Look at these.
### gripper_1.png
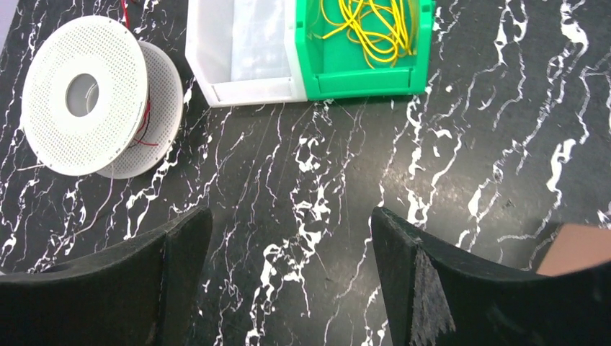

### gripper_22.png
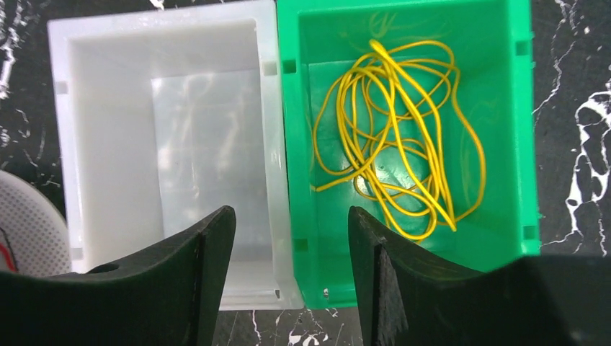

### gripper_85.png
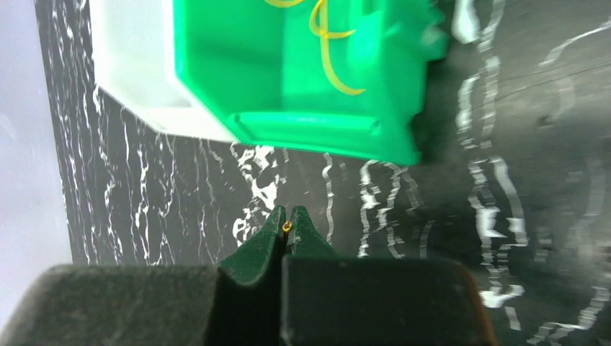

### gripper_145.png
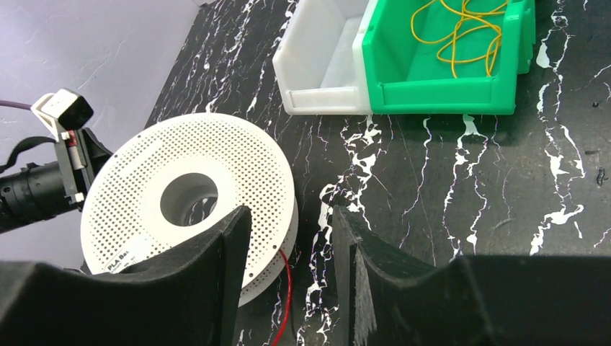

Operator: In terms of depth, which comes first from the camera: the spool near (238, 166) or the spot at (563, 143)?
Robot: The spot at (563, 143) is nearer.
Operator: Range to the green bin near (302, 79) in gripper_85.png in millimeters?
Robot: I'd say 209 millimetres.
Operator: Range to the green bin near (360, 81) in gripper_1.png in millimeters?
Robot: The depth is 312 millimetres.
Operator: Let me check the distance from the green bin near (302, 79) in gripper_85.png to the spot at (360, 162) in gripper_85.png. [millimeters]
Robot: Around 68 millimetres, point to point.
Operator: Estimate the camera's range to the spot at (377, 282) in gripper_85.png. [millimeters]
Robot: The depth is 32 millimetres.
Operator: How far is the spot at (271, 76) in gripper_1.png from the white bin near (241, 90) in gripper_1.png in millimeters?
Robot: Straight line: 53 millimetres.
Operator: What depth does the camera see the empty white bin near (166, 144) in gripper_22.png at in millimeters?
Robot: The camera is 241 millimetres from the empty white bin near (166, 144) in gripper_22.png.
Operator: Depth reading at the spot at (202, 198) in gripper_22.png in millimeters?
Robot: Depth: 241 millimetres.
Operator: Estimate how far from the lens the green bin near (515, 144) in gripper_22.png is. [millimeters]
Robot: I'd say 150 millimetres.
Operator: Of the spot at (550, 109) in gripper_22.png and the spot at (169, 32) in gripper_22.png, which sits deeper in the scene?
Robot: The spot at (550, 109) in gripper_22.png is deeper.
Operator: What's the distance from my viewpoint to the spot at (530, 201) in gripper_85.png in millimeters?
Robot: Somewhere near 142 millimetres.
